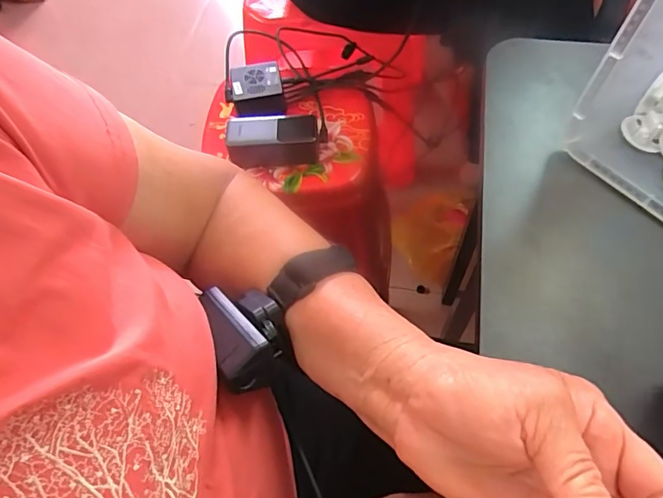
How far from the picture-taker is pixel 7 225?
18.7 cm

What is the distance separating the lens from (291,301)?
0.29m

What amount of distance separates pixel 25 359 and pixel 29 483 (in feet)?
0.15

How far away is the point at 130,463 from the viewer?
211mm

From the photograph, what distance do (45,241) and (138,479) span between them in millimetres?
109

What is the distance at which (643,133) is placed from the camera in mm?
336

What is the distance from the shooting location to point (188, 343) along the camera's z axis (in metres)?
0.25

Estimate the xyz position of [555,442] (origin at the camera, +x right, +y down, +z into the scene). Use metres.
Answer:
(0.091, 0.078, 0.197)

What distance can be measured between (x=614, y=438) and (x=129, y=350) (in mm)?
212

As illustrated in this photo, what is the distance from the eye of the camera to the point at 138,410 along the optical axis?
0.21 metres

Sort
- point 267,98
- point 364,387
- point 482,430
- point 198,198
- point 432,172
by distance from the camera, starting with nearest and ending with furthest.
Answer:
point 482,430 < point 364,387 < point 198,198 < point 267,98 < point 432,172

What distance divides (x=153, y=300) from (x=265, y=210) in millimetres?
132

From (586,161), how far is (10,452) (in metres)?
0.36

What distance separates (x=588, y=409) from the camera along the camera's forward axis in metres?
0.22

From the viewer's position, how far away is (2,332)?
0.18 meters

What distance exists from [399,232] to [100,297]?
0.87m

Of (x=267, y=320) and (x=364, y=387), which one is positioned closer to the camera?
(x=364, y=387)

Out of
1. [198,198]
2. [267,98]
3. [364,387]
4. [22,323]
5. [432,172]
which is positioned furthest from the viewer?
[432,172]

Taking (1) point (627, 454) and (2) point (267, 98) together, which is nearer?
(1) point (627, 454)

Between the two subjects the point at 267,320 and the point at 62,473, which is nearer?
the point at 62,473

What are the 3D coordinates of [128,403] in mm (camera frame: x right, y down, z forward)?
(-88, 67, 213)

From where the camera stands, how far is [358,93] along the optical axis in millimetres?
777

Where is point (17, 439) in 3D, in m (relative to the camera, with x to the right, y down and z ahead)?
(-0.117, 0.071, 0.183)
